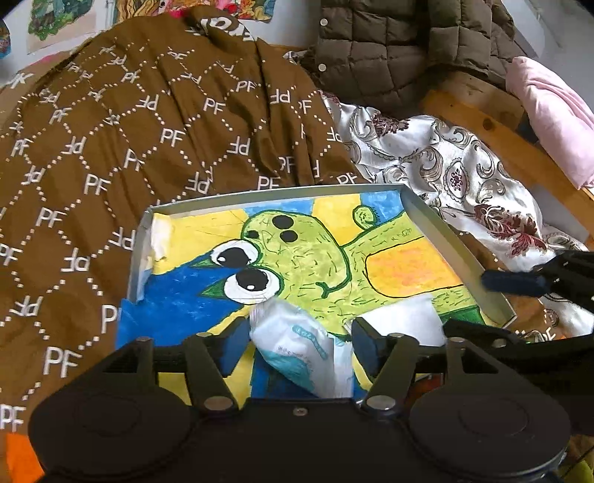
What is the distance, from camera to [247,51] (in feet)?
1.253

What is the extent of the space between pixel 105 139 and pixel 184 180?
12.6 cm

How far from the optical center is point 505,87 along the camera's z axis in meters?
0.368

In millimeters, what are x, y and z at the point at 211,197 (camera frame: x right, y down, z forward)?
(-105, -71, 311)

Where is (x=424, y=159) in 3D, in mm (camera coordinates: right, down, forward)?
(214, -171, 431)

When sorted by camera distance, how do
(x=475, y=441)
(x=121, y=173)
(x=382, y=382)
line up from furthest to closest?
(x=121, y=173), (x=382, y=382), (x=475, y=441)

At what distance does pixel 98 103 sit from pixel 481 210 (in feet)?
2.000

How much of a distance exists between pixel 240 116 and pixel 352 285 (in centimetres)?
28.4

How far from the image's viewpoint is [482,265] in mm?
281

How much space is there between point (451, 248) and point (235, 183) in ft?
0.991

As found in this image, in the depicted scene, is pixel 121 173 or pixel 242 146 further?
pixel 242 146

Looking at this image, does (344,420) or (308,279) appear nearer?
(344,420)

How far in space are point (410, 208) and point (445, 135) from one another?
194mm

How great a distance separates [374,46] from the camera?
489mm

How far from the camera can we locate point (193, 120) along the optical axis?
33.6cm

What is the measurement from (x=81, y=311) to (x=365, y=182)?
1.296 feet

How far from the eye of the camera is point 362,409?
0.058 meters

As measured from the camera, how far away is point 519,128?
360mm

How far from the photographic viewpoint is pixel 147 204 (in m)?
0.298

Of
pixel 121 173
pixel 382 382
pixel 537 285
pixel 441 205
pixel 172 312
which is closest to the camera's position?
pixel 382 382

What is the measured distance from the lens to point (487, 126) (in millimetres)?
410

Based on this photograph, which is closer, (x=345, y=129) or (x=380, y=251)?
(x=380, y=251)

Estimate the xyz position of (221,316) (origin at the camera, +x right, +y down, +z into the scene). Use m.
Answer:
(-0.072, 0.053, 0.241)
